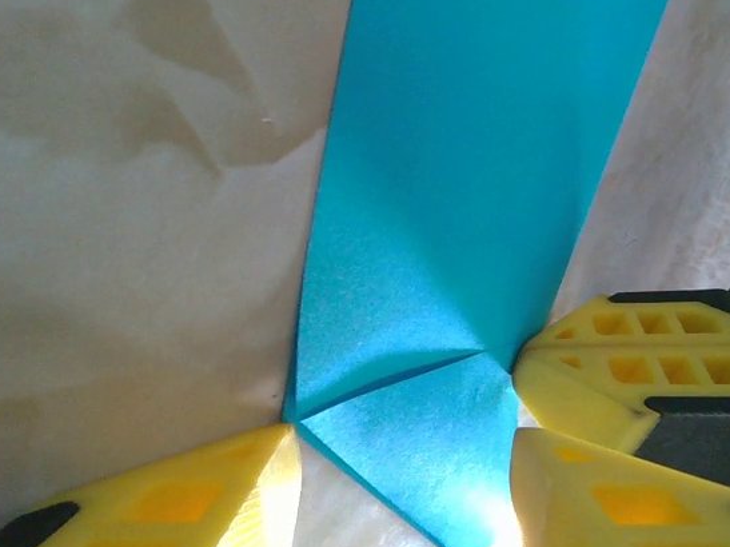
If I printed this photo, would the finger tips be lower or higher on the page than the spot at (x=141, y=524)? Higher
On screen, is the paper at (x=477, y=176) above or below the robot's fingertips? Above
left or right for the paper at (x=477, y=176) Right
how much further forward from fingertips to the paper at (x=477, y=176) 3.4 centimetres
